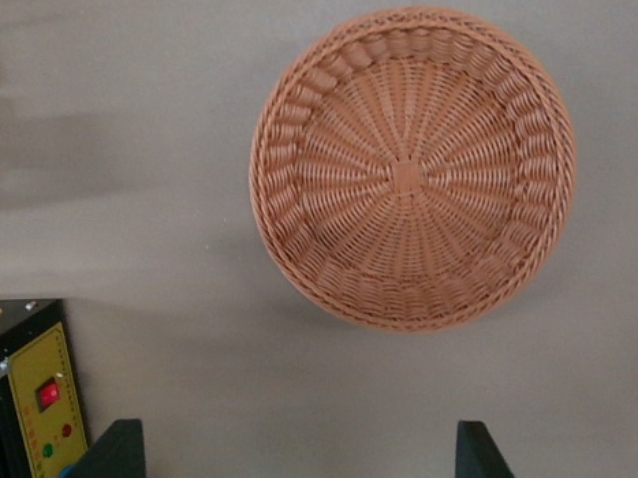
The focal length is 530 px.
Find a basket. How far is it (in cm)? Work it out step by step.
Pixel: (411, 170)
Edge pixels: (250, 169), (574, 169)
Size in the image = 574 - 250 = 324 px
Actual size ~ 28.8 cm
Depth = focal length * actual size / size in the image = 530 * 28.8 / 324 = 47.1 cm
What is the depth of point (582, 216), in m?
0.535
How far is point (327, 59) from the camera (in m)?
0.459
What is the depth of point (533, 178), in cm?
49.6
